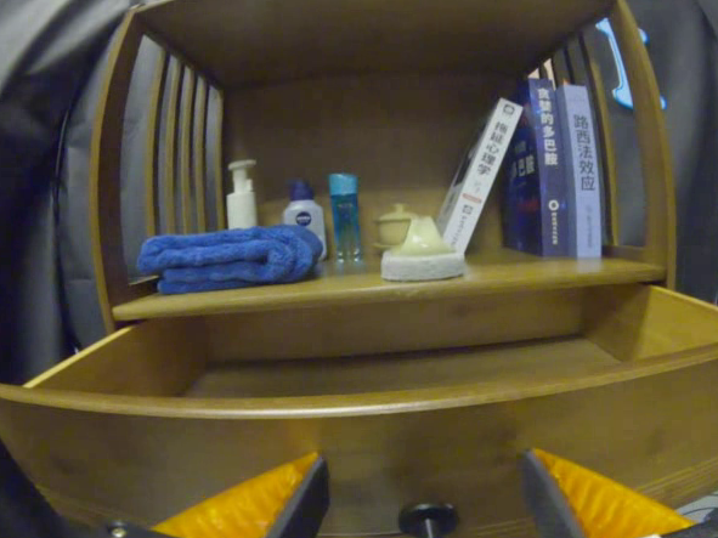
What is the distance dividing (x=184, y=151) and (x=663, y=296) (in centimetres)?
60.2

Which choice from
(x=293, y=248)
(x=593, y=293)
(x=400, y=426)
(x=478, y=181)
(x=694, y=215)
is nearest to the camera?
(x=400, y=426)

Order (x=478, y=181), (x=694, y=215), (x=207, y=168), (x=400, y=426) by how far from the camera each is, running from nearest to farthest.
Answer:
1. (x=400, y=426)
2. (x=478, y=181)
3. (x=207, y=168)
4. (x=694, y=215)

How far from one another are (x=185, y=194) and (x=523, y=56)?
1.834ft

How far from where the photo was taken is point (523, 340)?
0.454m

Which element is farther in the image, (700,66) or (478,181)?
(700,66)

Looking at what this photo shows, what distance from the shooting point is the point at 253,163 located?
1.870 feet

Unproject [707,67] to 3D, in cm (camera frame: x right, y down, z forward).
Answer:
(89.4, -70.2, 62.6)

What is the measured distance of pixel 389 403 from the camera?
0.447 feet

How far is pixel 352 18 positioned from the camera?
42.3 centimetres

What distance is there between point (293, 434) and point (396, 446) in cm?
4.0

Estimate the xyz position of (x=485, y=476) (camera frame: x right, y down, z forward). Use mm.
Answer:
(48, 95, 133)

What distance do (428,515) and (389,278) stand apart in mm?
231

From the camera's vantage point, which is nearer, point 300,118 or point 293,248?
point 293,248

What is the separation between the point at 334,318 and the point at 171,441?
326 mm

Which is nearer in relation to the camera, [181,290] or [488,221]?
[181,290]

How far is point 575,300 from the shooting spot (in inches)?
17.36

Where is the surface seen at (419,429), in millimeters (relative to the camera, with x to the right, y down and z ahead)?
(21, 67, 133)

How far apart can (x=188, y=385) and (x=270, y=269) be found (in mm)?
196

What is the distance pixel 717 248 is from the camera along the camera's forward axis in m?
0.728

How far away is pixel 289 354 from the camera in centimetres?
47.7

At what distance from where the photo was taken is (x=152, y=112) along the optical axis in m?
0.402

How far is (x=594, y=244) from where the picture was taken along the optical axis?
412 millimetres
